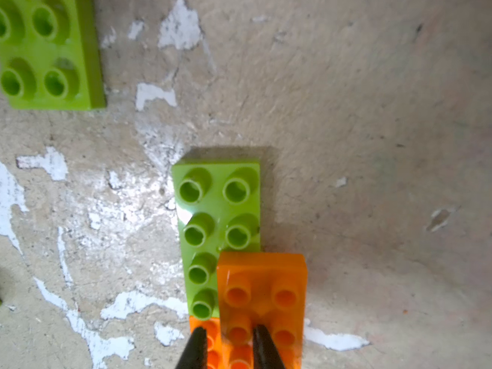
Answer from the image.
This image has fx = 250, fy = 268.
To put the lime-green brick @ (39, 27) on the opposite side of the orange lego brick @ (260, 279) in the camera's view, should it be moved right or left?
right
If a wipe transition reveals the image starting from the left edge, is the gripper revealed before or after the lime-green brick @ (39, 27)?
after
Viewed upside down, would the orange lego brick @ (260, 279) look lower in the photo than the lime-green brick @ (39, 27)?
no
